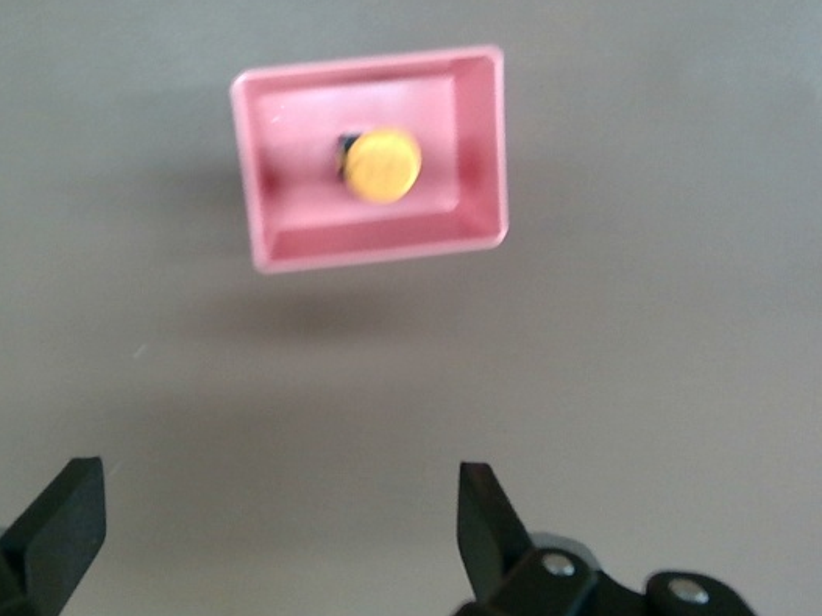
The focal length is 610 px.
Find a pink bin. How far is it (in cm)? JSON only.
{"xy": [278, 201], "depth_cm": 40.6}
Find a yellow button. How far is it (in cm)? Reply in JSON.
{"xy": [381, 162], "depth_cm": 32.4}
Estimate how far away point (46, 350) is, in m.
0.42
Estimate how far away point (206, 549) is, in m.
0.47
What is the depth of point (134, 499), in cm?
45.6
